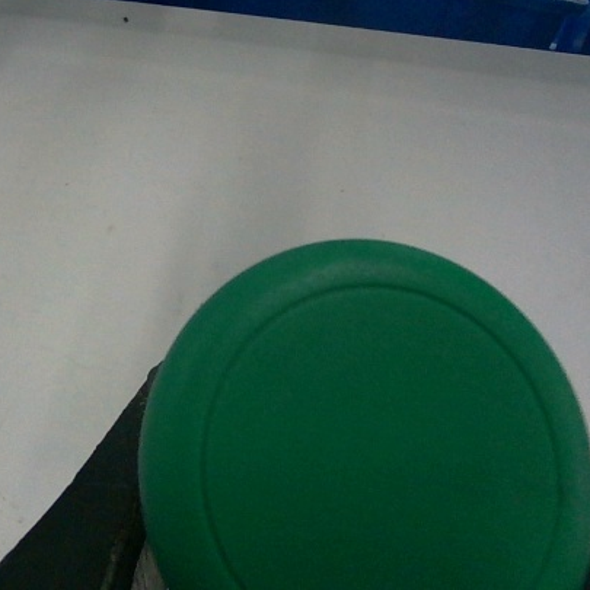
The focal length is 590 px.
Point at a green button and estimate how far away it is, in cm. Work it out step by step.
Location: (364, 423)
Endpoints: (146, 415), (580, 415)
Size in pixels = 580 − 146 = 434 px
Actual size ≈ 4.7 cm
Distance = focal length × actual size / size in pixels = 590 × 4.7 / 434 = 6.4 cm
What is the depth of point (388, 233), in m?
0.330
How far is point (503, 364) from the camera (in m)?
0.061
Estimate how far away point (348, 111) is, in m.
0.390
